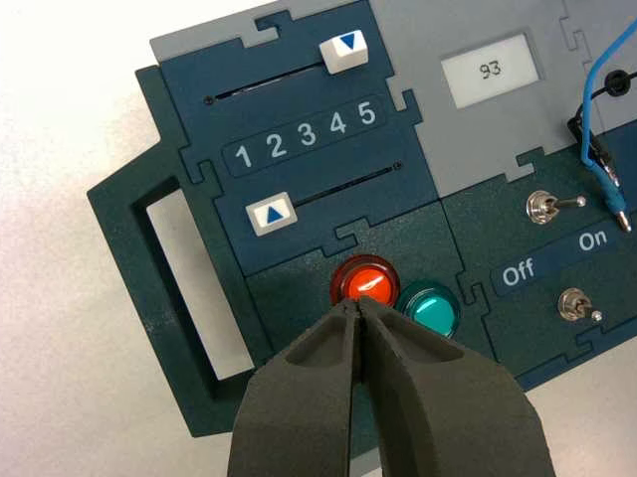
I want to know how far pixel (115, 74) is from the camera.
26.2 centimetres
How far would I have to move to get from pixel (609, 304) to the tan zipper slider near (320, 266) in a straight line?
Not in this picture
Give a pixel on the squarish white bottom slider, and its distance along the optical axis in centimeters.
(272, 213), 18.7 centimetres
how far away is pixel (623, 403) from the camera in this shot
32.4 centimetres
